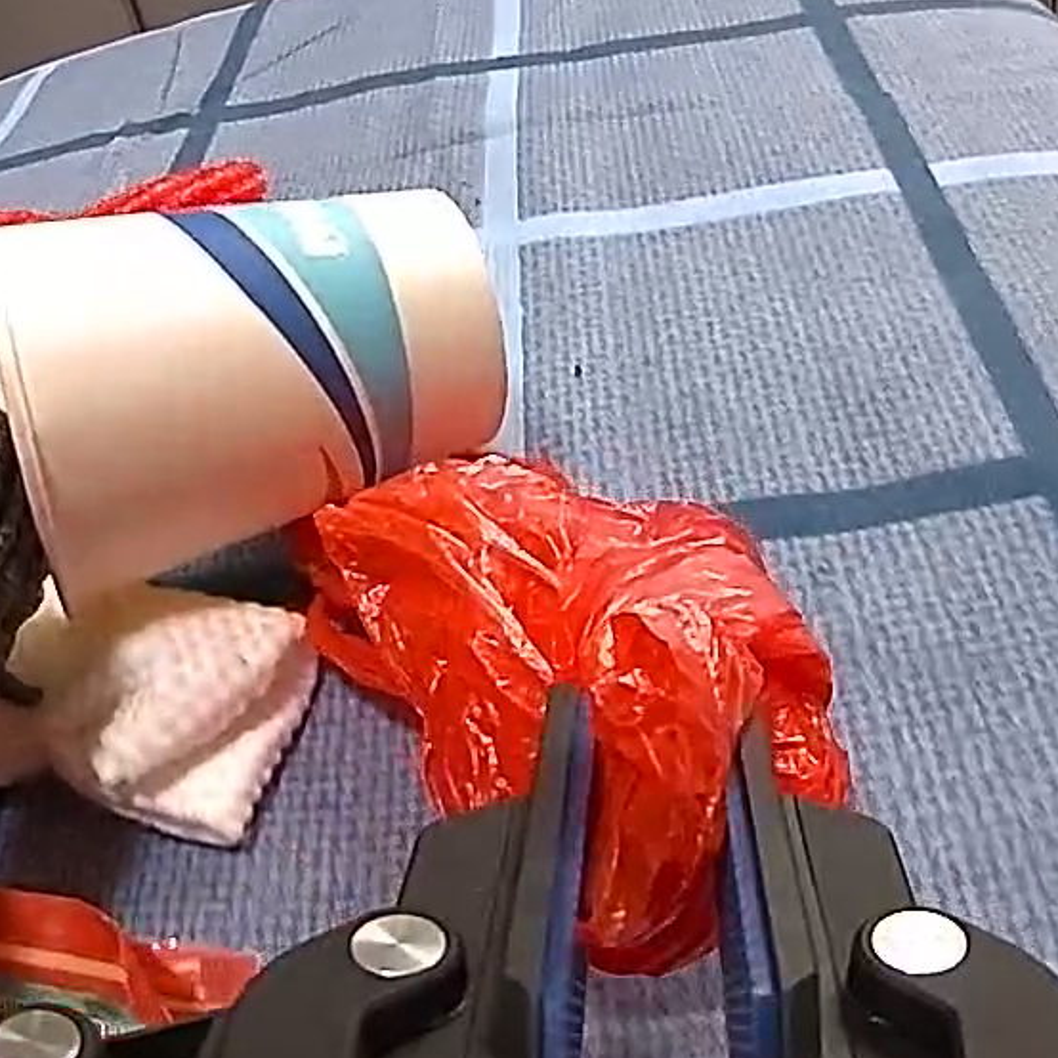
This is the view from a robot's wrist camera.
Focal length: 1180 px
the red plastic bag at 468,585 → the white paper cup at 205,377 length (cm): 5.5
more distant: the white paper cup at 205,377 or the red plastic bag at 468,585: white paper cup
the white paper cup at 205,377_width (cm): 4.8
